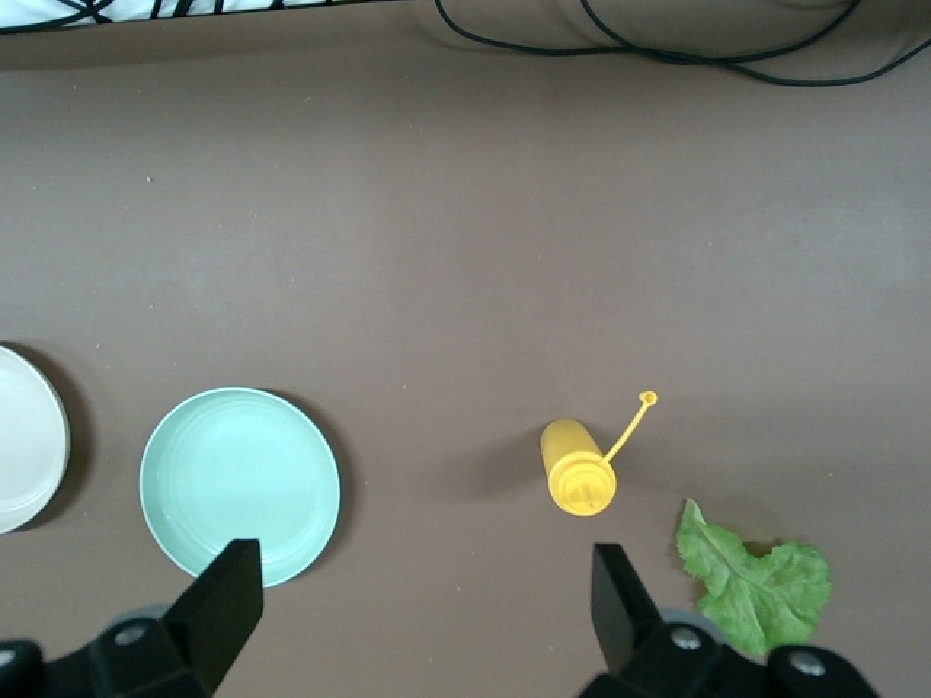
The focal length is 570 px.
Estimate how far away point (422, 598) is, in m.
0.559
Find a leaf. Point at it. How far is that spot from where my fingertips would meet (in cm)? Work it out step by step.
Where the fingertips would meet: pixel (432, 556), depth: about 16.4 cm
Leaf: pixel (764, 602), depth: about 52.8 cm
Forward = object depth - fingertip depth = 52.8 - 16.4 = 36.4 cm
Right of the fingertips: about 29.0 cm
Down from the fingertips: about 17.8 cm
Straight-line distance = sqrt(forward^2 + right^2 + down^2) = sqrt(36.4^2 + 29.0^2 + 17.8^2) = 49.8 cm
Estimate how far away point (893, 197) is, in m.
0.508
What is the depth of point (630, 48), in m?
0.512
